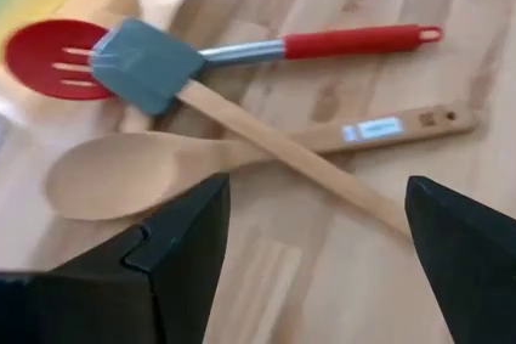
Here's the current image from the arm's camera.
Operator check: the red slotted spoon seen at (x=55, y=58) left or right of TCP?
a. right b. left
b.
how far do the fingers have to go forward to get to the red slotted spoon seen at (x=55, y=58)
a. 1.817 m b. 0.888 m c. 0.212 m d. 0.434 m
c.
